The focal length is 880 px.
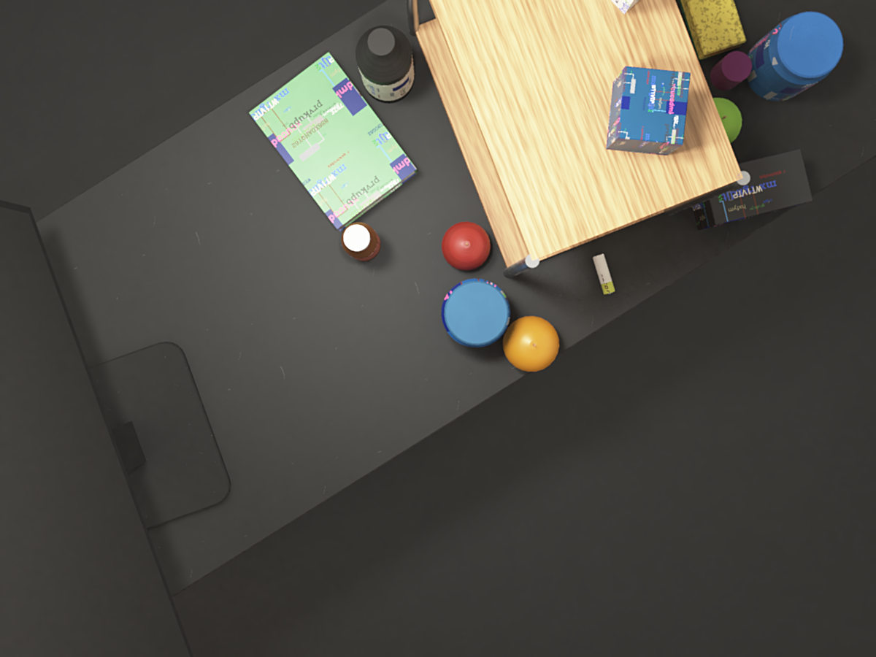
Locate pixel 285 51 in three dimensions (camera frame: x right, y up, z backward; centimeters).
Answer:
(-31.1, 56.3, -179.3)

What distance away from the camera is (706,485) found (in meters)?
1.813

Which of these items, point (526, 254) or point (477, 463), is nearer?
point (526, 254)

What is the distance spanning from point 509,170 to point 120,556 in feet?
1.875

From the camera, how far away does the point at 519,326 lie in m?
1.078

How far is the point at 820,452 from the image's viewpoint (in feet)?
5.943

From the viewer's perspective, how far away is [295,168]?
3.587 ft

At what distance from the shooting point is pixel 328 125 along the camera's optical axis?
1.092 meters

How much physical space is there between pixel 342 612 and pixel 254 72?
3.678 feet

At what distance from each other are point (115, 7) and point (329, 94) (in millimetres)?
944

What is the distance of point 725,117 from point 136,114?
1.219m

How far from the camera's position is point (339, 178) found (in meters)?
1.094

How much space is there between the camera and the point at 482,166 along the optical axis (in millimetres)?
1113

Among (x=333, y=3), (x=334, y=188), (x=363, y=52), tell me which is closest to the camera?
(x=363, y=52)

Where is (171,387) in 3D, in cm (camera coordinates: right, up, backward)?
(-34.0, -7.6, -112.3)

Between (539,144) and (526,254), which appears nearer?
(539,144)

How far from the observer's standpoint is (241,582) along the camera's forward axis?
1.816 m
